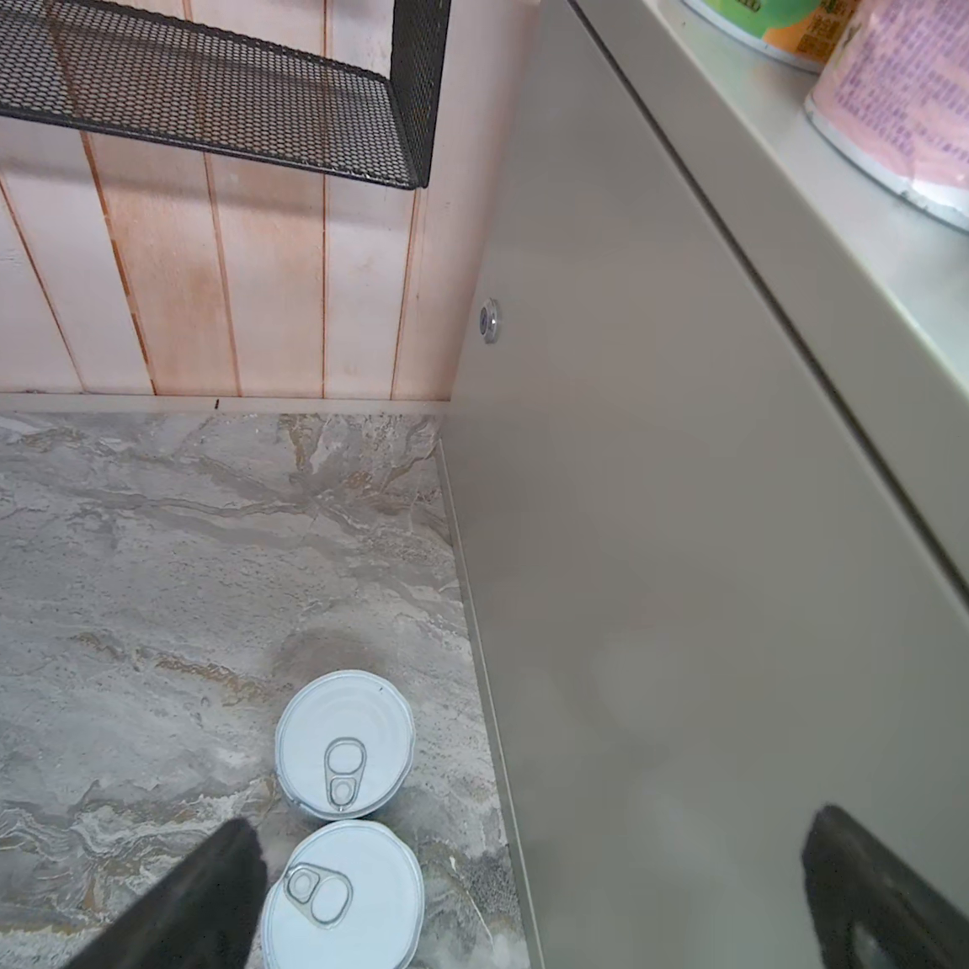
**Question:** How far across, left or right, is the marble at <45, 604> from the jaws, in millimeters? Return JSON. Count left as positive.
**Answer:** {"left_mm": 307}

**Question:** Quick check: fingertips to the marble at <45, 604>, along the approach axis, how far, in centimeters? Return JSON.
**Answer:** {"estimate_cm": 24.3}

